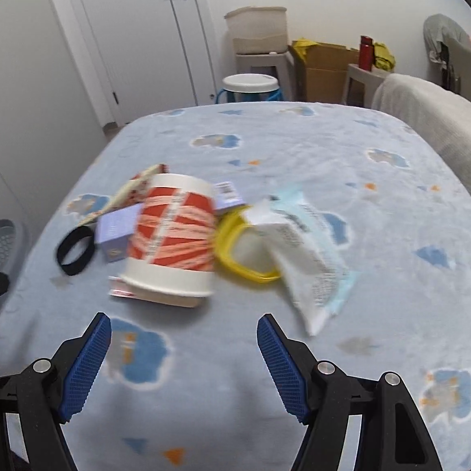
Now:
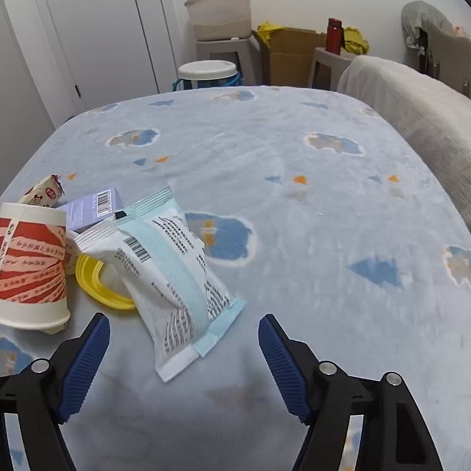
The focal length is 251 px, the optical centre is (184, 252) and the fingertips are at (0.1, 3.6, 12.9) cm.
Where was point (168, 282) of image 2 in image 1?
[320, 251]
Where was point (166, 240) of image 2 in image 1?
[311, 220]
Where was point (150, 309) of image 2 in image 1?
[296, 277]
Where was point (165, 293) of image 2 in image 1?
[319, 259]
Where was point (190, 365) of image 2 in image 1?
[326, 323]
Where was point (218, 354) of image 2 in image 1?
[345, 315]
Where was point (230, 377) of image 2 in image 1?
[355, 331]
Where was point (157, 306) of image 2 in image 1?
[303, 273]
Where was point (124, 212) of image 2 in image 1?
[274, 196]
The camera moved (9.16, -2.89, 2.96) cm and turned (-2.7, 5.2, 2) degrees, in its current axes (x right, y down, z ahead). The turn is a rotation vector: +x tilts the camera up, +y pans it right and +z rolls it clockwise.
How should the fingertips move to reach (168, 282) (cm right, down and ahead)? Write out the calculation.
Same point in image 1: (320, 251)
Lens distortion: too large to triangulate
Depth by eye ~ 13.8 cm
Right of the camera = (x - centre x) * depth / focal length = (168 - 184) * 13.8 / 251 = -0.9 cm
Down from the camera = (y - centre y) * depth / focal length = (282 - 252) * 13.8 / 251 = 1.6 cm
From the fingertips = (right, down, depth) - fingertips = (-0.9, 1.6, 13.8) - (0.1, 3.6, 12.9) = (-1.0, -2.0, 0.9) cm
Between the fingers? maybe
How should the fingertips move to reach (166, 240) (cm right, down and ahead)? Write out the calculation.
Same point in image 1: (311, 220)
Lens distortion: too large to triangulate
Depth by eye ~ 15.0 cm
Right of the camera = (x - centre x) * depth / focal length = (166 - 184) * 15.0 / 251 = -1.1 cm
Down from the camera = (y - centre y) * depth / focal length = (240 - 252) * 15.0 / 251 = -0.7 cm
From the fingertips = (right, down, depth) - fingertips = (-1.1, -0.7, 15.0) - (0.1, 3.6, 12.9) = (-1.2, -4.3, 2.1) cm
Between the fingers? no
